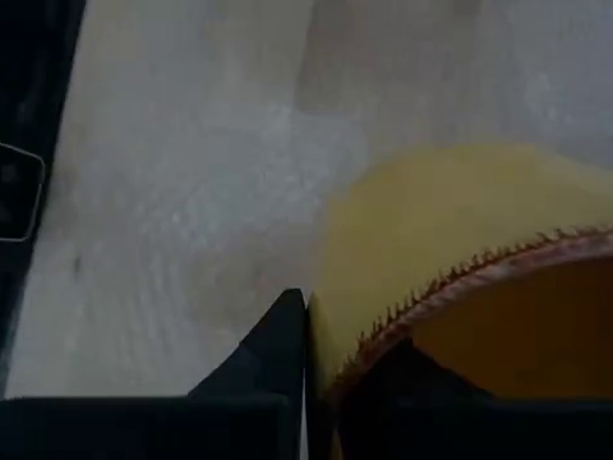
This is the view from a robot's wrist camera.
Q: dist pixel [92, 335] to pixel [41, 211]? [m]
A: 0.07
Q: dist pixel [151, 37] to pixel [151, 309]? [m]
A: 0.14
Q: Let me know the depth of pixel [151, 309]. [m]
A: 0.20
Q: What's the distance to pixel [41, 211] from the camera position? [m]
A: 0.20
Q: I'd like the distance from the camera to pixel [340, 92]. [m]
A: 0.22
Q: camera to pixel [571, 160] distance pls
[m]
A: 0.22
